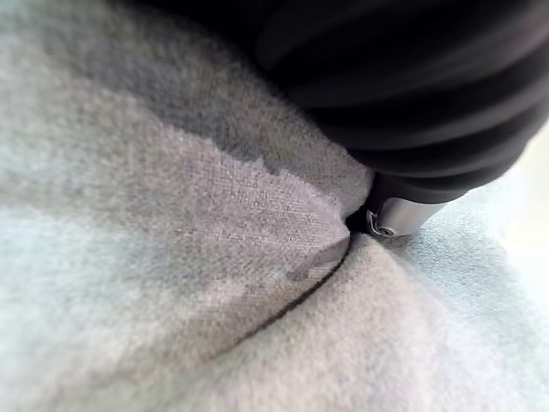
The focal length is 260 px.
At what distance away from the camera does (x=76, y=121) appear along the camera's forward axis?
5.3 centimetres

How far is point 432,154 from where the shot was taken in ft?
0.218

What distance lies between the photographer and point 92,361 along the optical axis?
0.061 m

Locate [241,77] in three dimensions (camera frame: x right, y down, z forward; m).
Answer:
(-0.010, -0.034, 0.065)

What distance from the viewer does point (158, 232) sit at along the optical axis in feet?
0.226

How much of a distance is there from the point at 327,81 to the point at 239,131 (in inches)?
0.97

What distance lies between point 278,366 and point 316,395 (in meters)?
0.016

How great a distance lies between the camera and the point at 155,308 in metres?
0.067

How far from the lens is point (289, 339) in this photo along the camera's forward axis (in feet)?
0.277

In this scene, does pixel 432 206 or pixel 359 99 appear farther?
pixel 432 206

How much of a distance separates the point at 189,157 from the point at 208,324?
0.047 meters

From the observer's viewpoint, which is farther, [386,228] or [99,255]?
[386,228]

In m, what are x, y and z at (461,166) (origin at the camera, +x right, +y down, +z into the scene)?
(0.049, -0.013, 0.071)

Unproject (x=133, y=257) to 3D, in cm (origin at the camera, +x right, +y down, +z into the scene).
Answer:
(-3.8, 1.1, 6.6)

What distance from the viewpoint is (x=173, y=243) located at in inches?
2.80

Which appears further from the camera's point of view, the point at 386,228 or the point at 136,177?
the point at 386,228

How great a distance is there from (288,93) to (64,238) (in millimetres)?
64

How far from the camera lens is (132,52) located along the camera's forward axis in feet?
0.170

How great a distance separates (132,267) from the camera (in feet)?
0.216

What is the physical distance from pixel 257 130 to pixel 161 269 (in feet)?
0.149

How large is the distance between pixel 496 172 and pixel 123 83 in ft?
0.330
